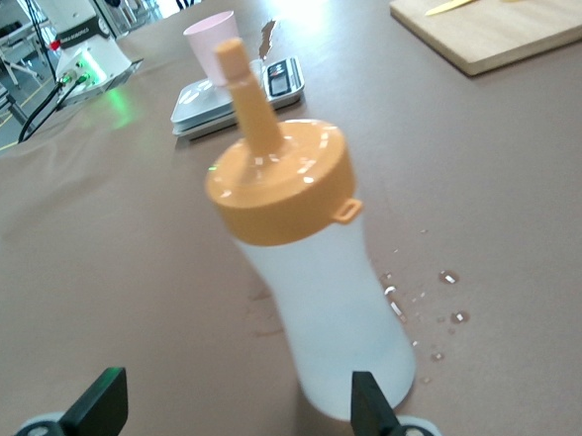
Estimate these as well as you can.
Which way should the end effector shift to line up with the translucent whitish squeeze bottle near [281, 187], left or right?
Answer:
right
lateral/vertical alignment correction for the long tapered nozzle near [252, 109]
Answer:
right by 6 mm / up by 105 mm
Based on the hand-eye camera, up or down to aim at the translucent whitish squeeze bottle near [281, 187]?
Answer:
up
